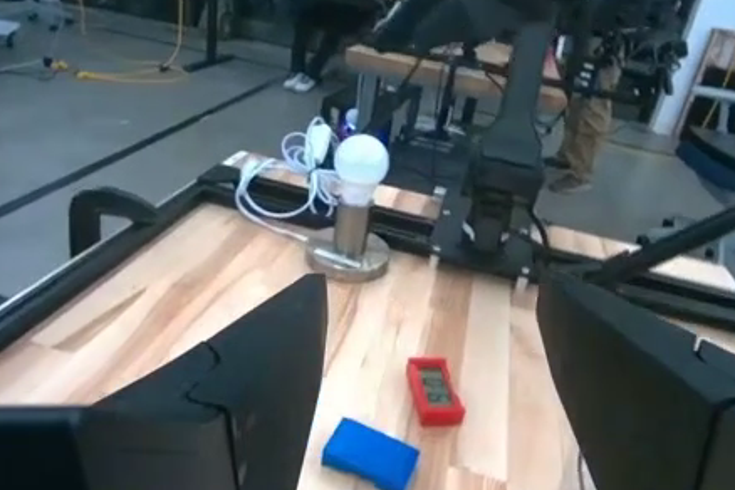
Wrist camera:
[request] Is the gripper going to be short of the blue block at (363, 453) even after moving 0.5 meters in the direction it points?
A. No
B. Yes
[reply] A. No
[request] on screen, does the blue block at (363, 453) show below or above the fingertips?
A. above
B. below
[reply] B. below
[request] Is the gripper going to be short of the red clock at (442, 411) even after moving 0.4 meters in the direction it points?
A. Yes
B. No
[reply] B. No
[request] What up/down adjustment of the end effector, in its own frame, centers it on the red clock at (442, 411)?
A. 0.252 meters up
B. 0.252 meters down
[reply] B. 0.252 meters down
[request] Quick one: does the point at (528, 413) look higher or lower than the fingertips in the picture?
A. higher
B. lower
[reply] B. lower
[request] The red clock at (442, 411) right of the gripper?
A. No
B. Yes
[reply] B. Yes
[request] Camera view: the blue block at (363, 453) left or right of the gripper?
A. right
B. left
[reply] B. left
